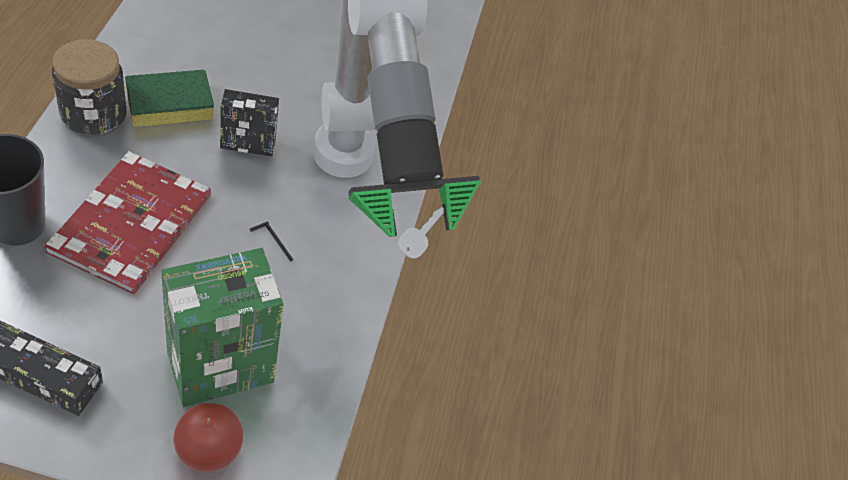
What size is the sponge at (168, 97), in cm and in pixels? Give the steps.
Actual size ≈ 10.4 cm
Opposite edges: (128, 101), (210, 93)
Size in the image = √((210 - 128)² + (101 - 93)²) = 82 px
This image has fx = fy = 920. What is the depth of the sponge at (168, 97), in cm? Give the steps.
Distance from the camera = focal length · actual size / size in the image = 920 · 10.4 / 82 = 116.7 cm
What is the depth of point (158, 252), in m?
1.087
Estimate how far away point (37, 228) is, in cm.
106.9
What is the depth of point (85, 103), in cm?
113.6
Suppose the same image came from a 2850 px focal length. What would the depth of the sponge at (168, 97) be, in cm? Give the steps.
Distance from the camera = focal length · actual size / size in the image = 2850 · 10.4 / 82 = 361.5 cm
